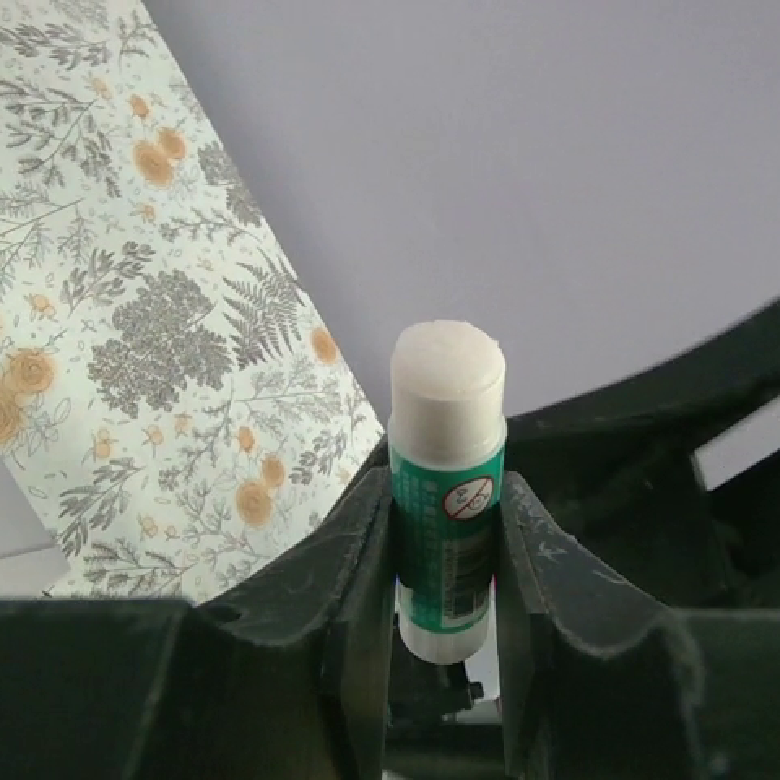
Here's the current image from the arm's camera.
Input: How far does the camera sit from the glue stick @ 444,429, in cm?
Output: ~10.6cm
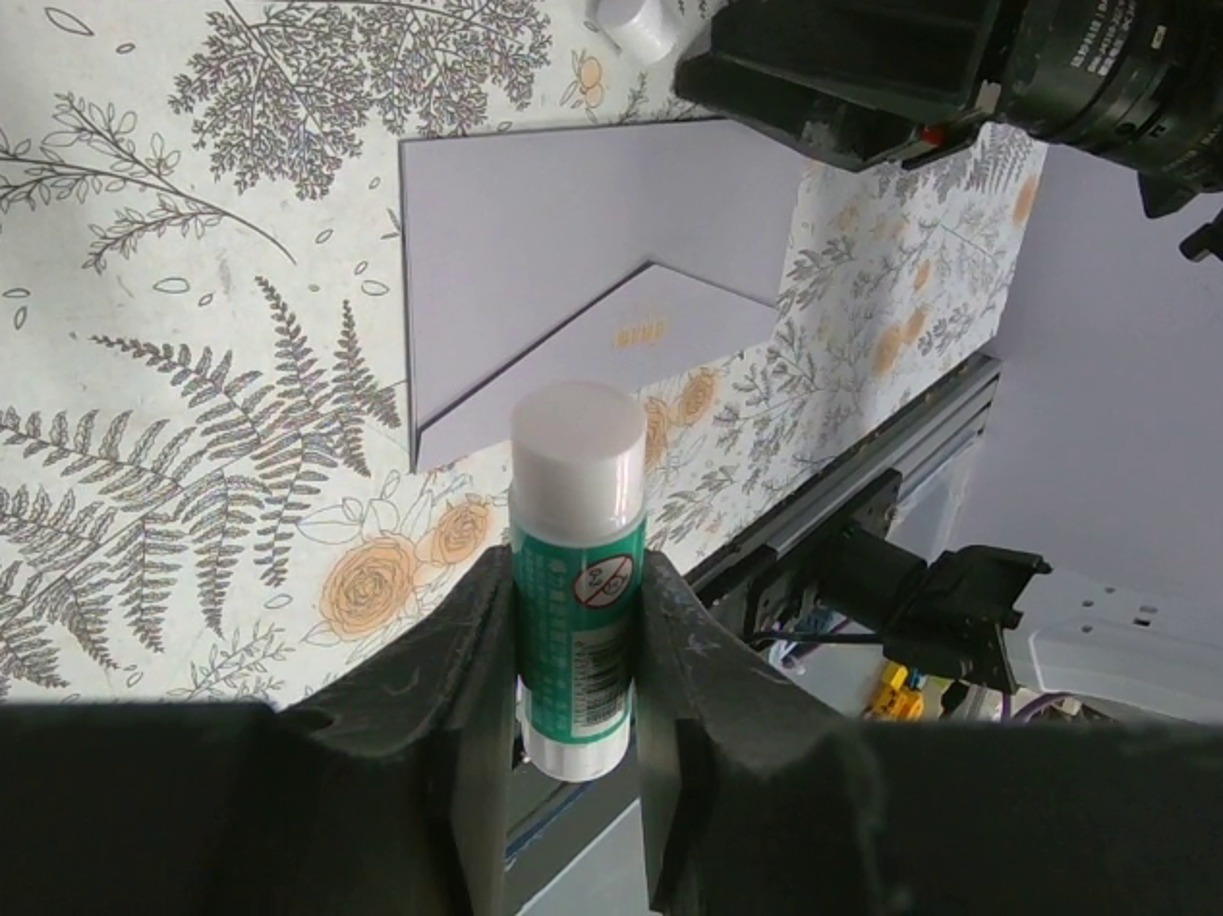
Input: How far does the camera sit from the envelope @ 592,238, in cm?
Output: ~30.8cm
